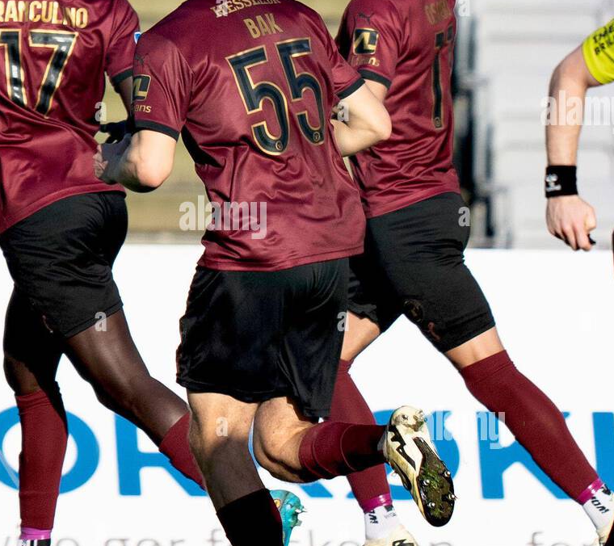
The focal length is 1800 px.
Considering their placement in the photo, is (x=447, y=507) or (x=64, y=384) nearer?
(x=447, y=507)

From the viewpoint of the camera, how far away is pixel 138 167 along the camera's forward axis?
469 cm

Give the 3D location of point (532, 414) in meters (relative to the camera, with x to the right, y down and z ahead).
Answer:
(0.76, 0.48, 6.14)

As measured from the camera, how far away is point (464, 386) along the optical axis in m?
7.29

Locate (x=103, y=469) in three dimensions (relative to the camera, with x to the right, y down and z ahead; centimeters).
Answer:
(-82, 79, 725)

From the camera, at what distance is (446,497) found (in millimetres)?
4672

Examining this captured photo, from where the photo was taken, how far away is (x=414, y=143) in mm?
6290

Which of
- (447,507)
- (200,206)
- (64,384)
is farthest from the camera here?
(200,206)

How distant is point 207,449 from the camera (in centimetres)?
490

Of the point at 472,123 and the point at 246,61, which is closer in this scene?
the point at 246,61

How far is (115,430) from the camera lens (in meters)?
7.28

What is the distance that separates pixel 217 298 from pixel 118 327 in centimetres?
110

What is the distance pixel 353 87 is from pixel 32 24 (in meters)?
1.28

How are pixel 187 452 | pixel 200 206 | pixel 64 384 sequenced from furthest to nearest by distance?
pixel 200 206 > pixel 64 384 > pixel 187 452

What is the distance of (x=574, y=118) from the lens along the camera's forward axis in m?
5.03

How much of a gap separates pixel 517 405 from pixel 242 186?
1.75m

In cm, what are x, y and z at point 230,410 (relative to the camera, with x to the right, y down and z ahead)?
(-21, 37, 489)

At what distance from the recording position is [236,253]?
15.9 feet

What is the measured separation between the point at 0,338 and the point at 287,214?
2.80m

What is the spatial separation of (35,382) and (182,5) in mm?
1826

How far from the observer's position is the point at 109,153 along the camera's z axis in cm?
484

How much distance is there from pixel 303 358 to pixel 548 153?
878mm
